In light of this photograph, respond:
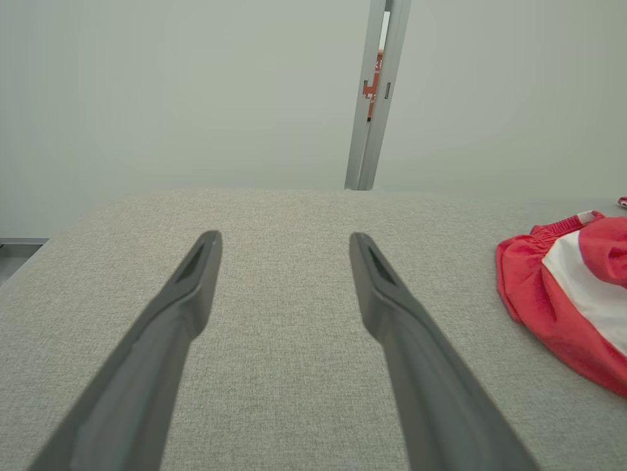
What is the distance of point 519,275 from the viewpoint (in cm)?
31.5

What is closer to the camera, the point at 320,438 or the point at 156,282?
the point at 320,438

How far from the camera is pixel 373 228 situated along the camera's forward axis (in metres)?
0.402

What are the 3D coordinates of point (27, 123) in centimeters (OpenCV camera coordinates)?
(-65.7, -25.9, 63.7)

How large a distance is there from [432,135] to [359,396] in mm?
724

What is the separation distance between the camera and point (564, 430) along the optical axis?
22.4 centimetres

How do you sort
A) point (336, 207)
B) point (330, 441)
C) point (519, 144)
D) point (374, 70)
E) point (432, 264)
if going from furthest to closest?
point (519, 144), point (374, 70), point (336, 207), point (432, 264), point (330, 441)

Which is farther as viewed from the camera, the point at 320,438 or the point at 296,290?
the point at 296,290

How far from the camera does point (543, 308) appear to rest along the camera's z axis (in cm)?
27.8

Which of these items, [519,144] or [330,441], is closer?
[330,441]

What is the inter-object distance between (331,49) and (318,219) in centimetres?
45.5

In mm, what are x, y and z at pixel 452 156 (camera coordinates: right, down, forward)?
(349, -201, 837)

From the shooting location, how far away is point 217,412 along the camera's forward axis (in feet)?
0.660

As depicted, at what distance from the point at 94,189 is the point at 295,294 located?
72.5 cm

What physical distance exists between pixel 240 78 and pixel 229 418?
0.664m

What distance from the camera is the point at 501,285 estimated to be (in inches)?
12.70

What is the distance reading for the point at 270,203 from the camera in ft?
1.454

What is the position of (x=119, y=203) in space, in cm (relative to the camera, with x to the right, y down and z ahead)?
(-27.8, -4.6, 42.6)

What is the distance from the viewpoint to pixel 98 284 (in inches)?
11.10

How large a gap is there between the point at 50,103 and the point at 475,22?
0.940m

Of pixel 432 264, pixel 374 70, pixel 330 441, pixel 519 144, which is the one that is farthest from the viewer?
pixel 519 144

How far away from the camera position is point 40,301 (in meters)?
0.261

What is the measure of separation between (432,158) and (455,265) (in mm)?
553
